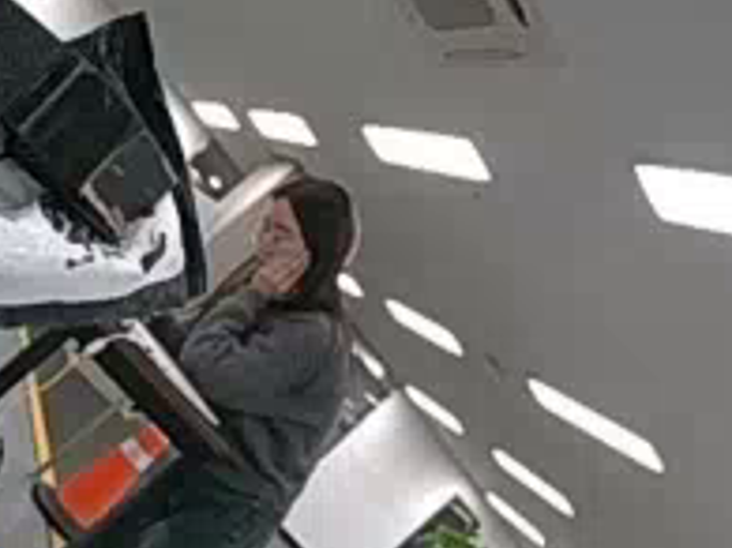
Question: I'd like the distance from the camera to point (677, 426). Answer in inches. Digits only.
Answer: 176.7

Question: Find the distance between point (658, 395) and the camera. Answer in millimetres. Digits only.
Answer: 4444

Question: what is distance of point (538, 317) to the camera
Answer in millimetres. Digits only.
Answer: 4924

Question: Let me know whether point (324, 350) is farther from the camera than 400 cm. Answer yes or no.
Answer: no

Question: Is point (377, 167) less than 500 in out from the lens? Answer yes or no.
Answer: yes

